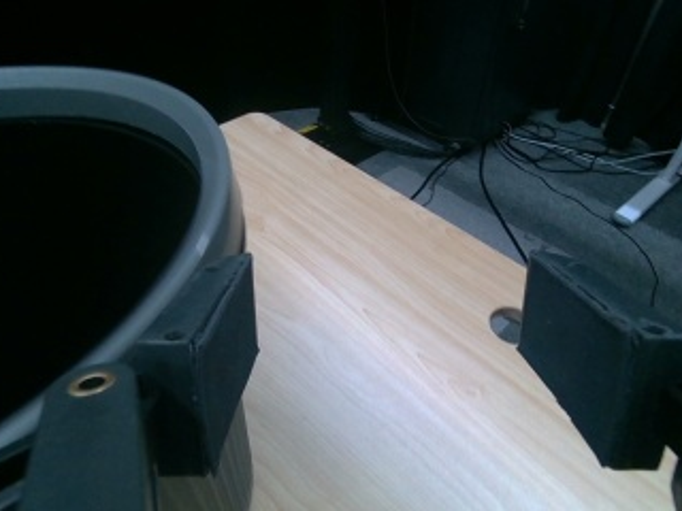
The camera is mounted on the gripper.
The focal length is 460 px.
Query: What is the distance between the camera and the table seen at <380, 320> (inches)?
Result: ~19.0 in.
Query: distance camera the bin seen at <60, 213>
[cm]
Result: ~25.8 cm.
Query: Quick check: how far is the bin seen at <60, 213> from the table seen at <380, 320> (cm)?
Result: ~31.2 cm.
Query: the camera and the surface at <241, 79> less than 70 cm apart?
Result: No.
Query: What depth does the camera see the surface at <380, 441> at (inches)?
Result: ~15.5 in.
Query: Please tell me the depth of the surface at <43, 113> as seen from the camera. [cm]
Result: ~24.5 cm.
